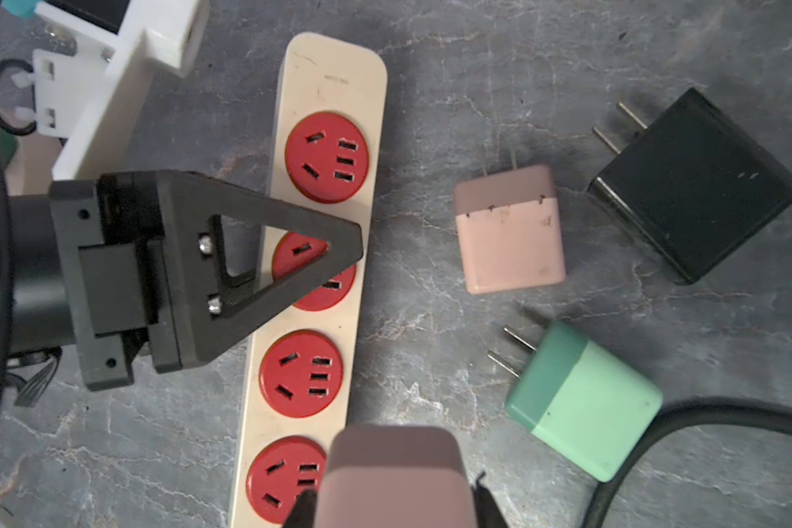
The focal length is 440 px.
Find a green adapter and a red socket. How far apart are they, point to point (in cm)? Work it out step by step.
Green adapter: at (584, 402), depth ~ 16.9 cm
Red socket: at (325, 153), depth ~ 18.8 cm
Offset in the image plane ~ 13.7 cm
Depth offset = 18.8 - 16.9 = 1.9 cm
Total distance = sqrt(offset in the image plane**2 + depth offset**2) = sqrt(13.7**2 + 1.9**2) = 13.8 cm
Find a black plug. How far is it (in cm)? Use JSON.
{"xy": [694, 185], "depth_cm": 16.0}
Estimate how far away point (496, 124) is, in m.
0.211
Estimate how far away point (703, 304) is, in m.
0.182
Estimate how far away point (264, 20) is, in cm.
25.5
